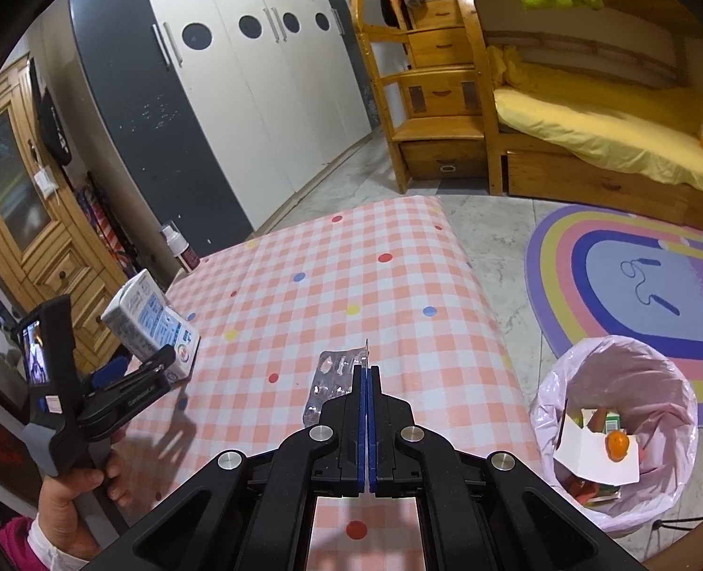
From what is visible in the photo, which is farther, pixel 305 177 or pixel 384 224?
pixel 305 177

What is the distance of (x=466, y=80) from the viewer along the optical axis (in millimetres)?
1085

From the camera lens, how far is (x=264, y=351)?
0.260 meters

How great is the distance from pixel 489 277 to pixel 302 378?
739mm

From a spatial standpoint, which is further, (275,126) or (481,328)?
(275,126)

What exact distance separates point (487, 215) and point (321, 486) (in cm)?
115.8

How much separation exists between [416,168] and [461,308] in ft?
4.200

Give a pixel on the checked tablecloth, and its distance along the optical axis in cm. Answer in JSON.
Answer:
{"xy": [343, 286], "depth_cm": 29.3}

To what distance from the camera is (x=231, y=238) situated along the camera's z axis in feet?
4.162

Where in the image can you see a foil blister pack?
(331, 385)

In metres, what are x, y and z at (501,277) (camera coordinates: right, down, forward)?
(0.446, -0.029, 0.787)

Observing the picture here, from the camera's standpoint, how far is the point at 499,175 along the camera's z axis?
1051mm

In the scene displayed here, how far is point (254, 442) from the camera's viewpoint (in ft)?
0.628

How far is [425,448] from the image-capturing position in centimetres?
6.7

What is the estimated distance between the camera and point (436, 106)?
1250 millimetres

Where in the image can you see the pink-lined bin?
(615,427)

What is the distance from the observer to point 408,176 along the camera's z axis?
4.504 ft

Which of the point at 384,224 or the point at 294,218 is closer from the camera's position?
the point at 384,224

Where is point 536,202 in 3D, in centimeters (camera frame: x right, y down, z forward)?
(76.3, -35.8, 100.2)

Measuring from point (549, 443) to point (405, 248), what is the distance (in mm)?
276
